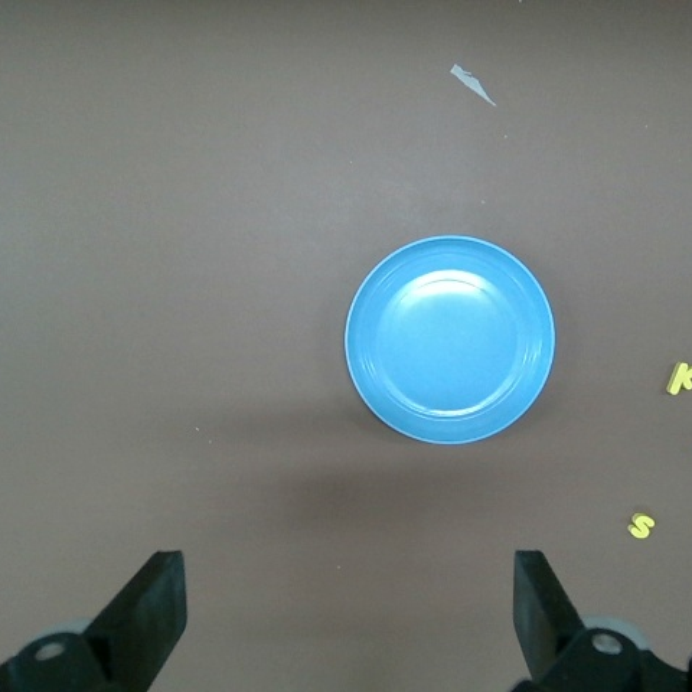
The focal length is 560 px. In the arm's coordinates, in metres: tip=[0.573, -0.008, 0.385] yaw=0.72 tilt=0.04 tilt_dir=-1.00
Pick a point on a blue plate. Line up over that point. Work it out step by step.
Blue plate: at (450, 327)
Spot straight below the gripper: (378, 366)
Offset right in the image ≈ 0.071 m
Offset up in the image ≈ 0.035 m
Image right, in the arm's axes = (cos(yaw), sin(yaw)) = (cos(0.72), sin(0.72)) = (0.752, 0.659)
Image up, in the arm's axes = (-sin(yaw), cos(yaw)) = (-0.659, 0.752)
Move = offset right × image right + offset up × image up = 0.071 × (0.752, 0.659) + 0.035 × (-0.659, 0.752) = (0.030, 0.073) m
Target = tip + move = (0.573, -0.008) + (0.030, 0.073) = (0.603, 0.065) m
Length of the move = √(0.030² + 0.073²) = 0.079 m
Lined up before moving (within 0.02 m)? 0.079 ≥ 0.02, so no
